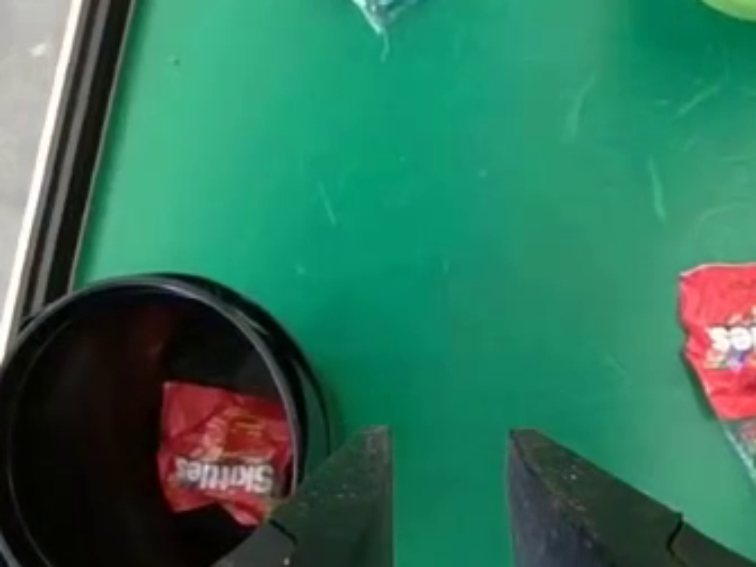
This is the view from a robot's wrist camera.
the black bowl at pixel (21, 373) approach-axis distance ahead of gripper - 0.20 m.
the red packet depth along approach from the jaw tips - 0.25 m.
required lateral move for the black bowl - Left.
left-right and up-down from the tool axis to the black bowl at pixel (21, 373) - Left 0.17 m and down 0.07 m.
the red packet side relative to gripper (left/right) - Left.
